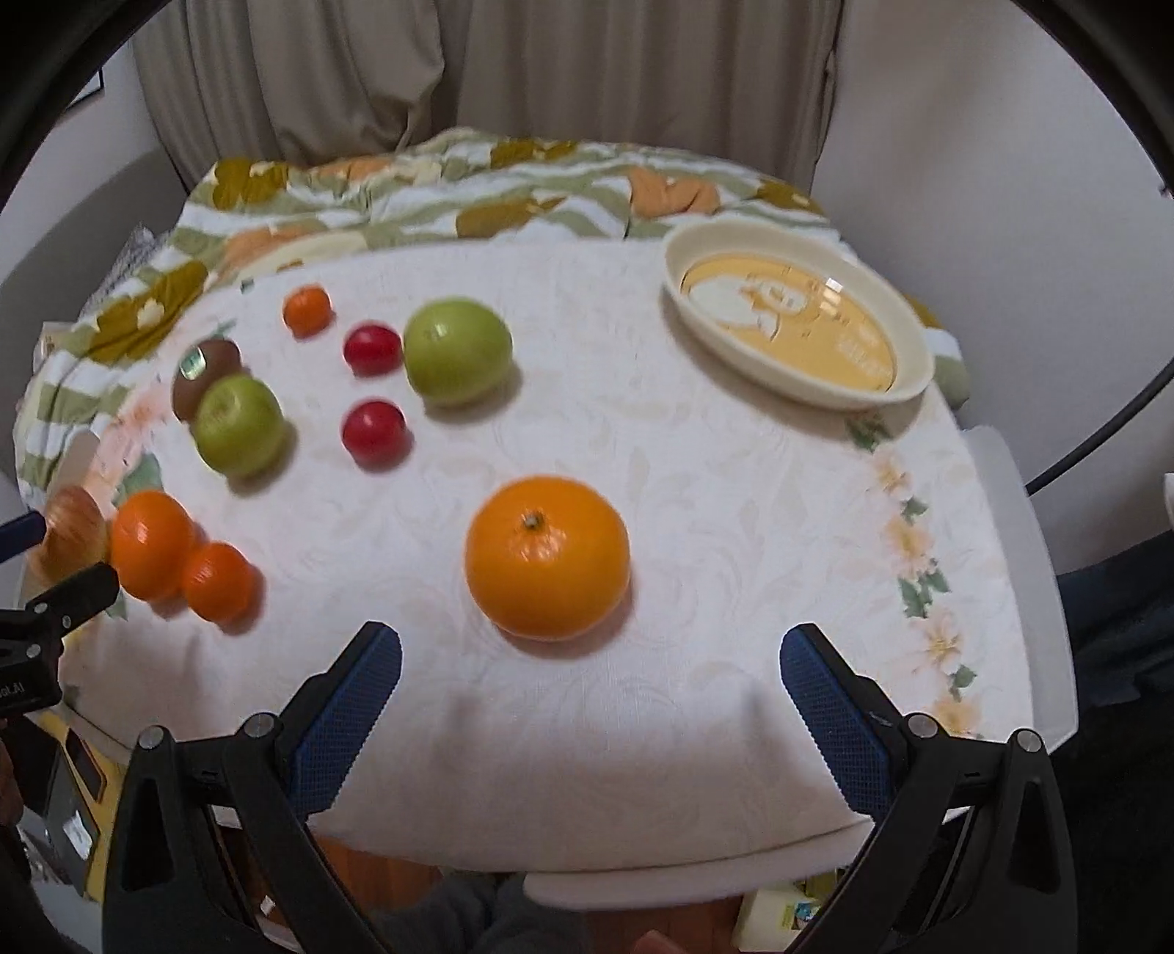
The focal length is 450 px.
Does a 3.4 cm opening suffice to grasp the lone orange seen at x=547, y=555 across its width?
no
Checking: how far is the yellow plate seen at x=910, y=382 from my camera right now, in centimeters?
approximately 21.7 cm
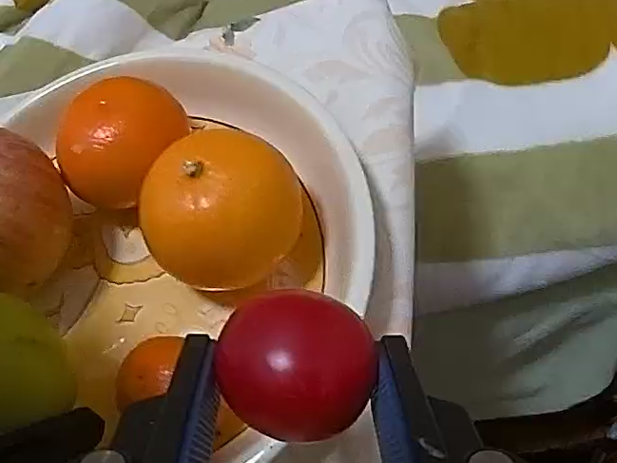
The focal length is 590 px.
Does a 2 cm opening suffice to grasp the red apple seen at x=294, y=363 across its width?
no
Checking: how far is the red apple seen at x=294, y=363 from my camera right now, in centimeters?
approximately 10.5 cm
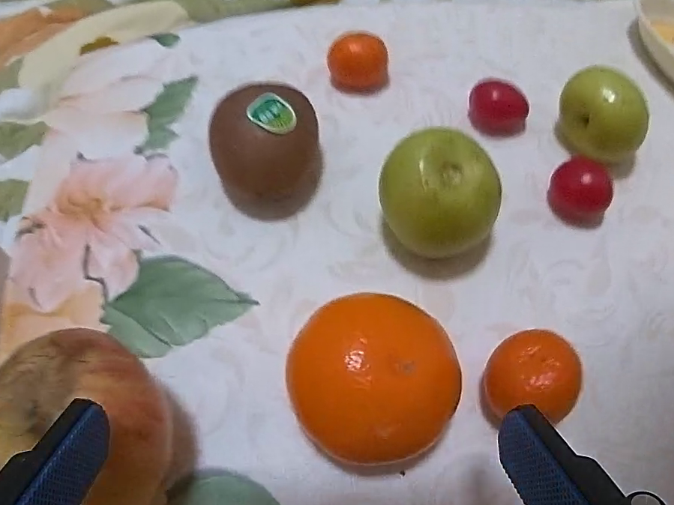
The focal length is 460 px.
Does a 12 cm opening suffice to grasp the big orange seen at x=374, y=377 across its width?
yes
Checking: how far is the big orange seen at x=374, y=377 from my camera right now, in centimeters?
approximately 13.1 cm
